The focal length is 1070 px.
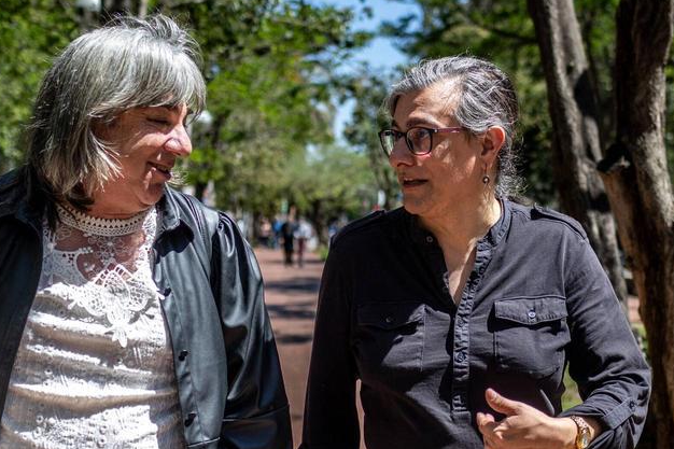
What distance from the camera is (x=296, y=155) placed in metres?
68.2

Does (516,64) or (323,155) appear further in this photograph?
(323,155)

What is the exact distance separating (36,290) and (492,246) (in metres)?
0.95

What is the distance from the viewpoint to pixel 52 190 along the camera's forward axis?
87.5 inches

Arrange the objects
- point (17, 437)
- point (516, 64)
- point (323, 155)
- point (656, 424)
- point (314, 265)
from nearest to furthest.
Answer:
1. point (17, 437)
2. point (656, 424)
3. point (516, 64)
4. point (314, 265)
5. point (323, 155)

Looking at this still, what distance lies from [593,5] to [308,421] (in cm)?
1168

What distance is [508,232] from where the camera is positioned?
7.64 feet

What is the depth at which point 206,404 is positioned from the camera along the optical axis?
2.15 m

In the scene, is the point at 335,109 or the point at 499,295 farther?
the point at 335,109

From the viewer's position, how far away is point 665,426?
11.9 feet

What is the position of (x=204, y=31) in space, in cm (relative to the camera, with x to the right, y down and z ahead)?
(-172, -248, 1403)

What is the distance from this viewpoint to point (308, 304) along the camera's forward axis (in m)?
22.2

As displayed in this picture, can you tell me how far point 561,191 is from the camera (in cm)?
417

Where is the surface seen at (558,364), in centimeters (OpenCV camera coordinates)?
(45, 29, 220)

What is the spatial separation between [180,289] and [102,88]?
1.40 feet

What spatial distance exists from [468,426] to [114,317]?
742mm

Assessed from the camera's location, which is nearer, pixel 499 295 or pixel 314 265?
pixel 499 295

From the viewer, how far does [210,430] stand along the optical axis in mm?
2143

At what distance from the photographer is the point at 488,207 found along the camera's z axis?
237cm

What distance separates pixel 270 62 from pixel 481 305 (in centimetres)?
1566

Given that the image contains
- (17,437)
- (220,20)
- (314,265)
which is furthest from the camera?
(314,265)

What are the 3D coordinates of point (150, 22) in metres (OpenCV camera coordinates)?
(-0.40, -0.43, 2.31)

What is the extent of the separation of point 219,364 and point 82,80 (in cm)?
63
